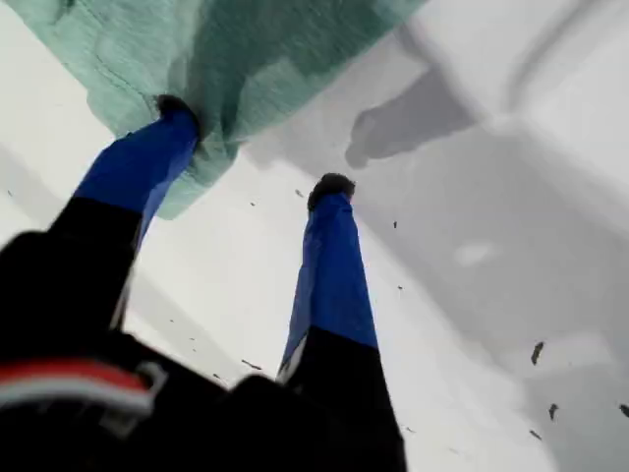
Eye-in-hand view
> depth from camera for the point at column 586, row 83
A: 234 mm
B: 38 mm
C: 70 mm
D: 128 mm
D
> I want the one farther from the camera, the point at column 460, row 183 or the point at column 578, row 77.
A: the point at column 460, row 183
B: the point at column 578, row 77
A
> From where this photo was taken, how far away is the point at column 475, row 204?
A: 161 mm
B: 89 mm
A
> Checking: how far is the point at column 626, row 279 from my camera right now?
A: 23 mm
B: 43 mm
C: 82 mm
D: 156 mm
D
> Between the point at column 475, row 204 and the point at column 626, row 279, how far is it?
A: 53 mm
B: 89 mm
A
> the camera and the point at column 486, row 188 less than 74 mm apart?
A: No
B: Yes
A
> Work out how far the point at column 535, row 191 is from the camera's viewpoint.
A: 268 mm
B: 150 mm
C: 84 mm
B
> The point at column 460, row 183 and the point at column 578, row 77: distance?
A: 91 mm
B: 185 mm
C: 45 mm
C
